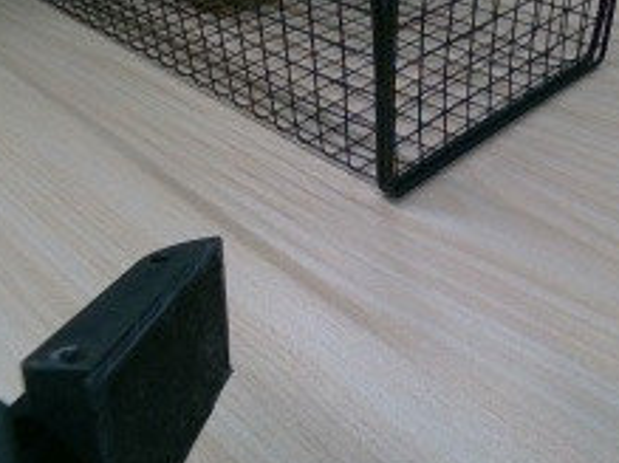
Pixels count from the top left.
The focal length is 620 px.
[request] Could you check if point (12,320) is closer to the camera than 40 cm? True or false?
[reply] True.
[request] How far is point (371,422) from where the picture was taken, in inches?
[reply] It's 5.7 in away.
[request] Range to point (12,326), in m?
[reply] Roughly 0.179 m.
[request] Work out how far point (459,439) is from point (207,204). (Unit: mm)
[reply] Around 116 mm.
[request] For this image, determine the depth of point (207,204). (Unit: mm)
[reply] I'd estimate 213 mm.
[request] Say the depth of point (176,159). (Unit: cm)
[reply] Looks like 23.5 cm.
